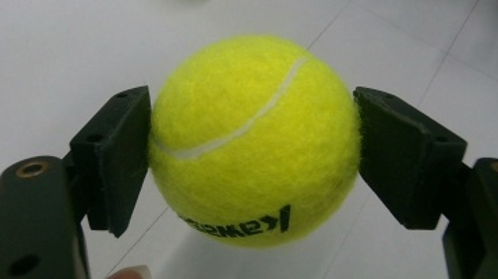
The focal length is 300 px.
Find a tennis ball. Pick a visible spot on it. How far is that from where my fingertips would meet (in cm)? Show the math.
Where the fingertips would meet: pixel (244, 120), depth ≈ 10.8 cm
Tennis ball: pixel (254, 138), depth ≈ 8.0 cm
Forward = object depth − fingertip depth = 8.0 − 10.8 = -2.8 cm
Right of the fingertips ≈ 0.1 cm
Down from the fingertips ≈ 0.6 cm
Distance = √(forward² + right² + down²) = √((-2.8)² + 0.1² + 0.6²) = 2.9 cm
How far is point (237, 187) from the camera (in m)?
0.081
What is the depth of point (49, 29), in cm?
22.7
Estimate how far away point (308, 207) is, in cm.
8.6
